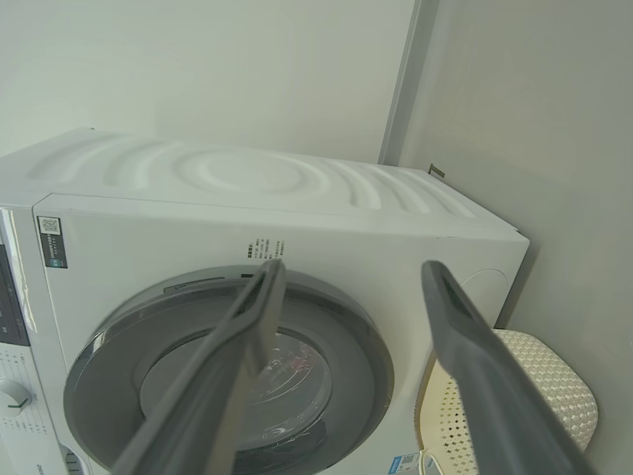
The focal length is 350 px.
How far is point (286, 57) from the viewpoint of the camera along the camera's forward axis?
96.3 cm

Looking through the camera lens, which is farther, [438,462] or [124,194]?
[438,462]

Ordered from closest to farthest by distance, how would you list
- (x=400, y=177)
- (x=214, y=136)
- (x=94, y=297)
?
(x=94, y=297) < (x=400, y=177) < (x=214, y=136)

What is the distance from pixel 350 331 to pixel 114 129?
2.839ft

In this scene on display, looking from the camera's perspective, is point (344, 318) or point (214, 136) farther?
point (214, 136)

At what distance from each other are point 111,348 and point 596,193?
25.83 inches

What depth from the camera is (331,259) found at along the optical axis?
1.554 ft

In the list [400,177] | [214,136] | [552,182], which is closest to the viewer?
[552,182]

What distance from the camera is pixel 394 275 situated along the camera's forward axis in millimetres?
502

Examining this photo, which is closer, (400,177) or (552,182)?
(552,182)

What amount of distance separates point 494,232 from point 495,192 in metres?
0.160

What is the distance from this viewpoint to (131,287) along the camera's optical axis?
1.428 feet

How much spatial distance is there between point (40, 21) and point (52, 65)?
0.303ft

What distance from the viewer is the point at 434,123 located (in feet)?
3.114

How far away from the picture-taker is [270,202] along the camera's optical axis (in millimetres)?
512

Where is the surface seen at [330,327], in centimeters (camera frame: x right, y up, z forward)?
(1.8, -12.3, 46.9)

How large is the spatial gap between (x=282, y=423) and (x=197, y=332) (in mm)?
247

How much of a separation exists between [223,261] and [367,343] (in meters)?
0.219

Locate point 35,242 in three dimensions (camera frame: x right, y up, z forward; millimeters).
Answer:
(-302, -6, 394)

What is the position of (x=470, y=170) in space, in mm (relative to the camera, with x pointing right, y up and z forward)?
(334, 144, 762)

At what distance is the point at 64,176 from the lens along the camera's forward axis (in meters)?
0.483

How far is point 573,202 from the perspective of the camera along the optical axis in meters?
0.495

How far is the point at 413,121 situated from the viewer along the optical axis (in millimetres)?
1083
